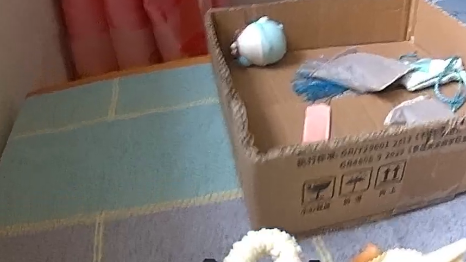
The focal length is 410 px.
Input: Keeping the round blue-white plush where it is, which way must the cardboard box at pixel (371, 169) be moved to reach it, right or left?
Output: Left.
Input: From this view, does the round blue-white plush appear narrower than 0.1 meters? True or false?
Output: True.
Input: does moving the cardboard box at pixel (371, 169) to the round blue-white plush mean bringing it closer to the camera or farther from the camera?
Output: Farther.
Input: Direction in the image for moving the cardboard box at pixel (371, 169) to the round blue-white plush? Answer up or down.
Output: Up.
